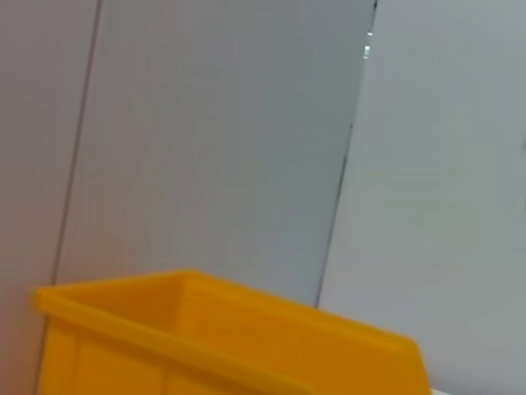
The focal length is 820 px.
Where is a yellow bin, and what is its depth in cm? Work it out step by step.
Position in the image: (148, 353)
Edge pixels: (41, 392), (430, 392)
Size in the image = 430 - 41 = 389 px
Actual size ≈ 22.8 cm
Depth = focal length * actual size / size in the image = 820 * 22.8 / 389 = 48.1 cm
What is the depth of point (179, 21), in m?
0.583
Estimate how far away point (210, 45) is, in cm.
62.4
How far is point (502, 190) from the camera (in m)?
0.838
